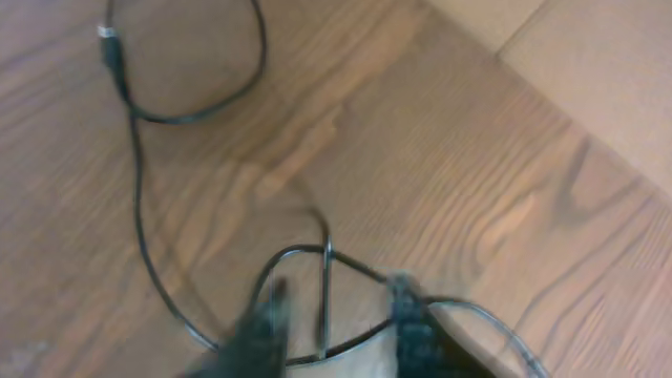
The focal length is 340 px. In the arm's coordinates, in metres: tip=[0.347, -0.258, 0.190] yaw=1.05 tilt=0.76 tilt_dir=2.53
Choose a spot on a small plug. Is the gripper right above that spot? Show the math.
Small plug: at (108, 38)
Going straight down, the gripper lands at: (313, 305)
Gap right in the picture ≈ -0.201 m
Gap up in the picture ≈ 0.240 m
Picture right, in the arm's axes = (cos(yaw), sin(yaw)) = (cos(1.05), sin(1.05)) = (0.498, 0.867)
Picture up, in the arm's axes = (-sin(yaw), cos(yaw)) = (-0.867, 0.498)
Move = gap right * picture right + gap up * picture up = -0.201 * (0.498, 0.867) + 0.240 * (-0.867, 0.498) = (-0.308, -0.055) m
Target = tip + move = (0.347, -0.258) + (-0.308, -0.055) = (0.039, -0.313) m
Length of the move = sqrt((-0.308)^2 + (-0.055)^2) = 0.313 m
Lined up (within 0.02 m)? 0.313 >= 0.02, so no
